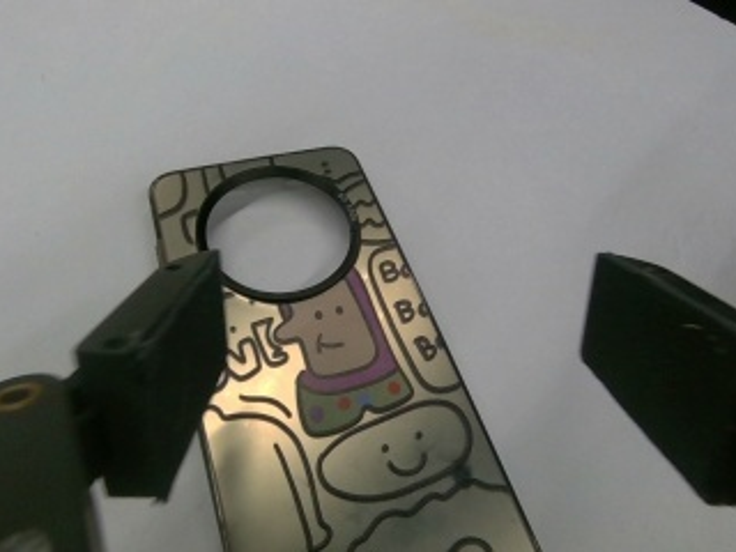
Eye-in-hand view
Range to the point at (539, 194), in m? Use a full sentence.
From where the picture was taken, the point at (539, 194) is about 0.218 metres away.

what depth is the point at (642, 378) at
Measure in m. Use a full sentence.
The point at (642, 378) lies at roughly 0.085 metres from the camera.

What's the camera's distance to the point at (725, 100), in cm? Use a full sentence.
The range from the camera to the point at (725, 100) is 27.6 centimetres.

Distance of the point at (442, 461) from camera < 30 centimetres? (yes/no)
Yes.

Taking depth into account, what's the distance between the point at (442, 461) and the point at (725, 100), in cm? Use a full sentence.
Between the point at (442, 461) and the point at (725, 100), the distance is 26.6 centimetres.

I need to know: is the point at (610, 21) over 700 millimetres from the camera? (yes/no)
No.

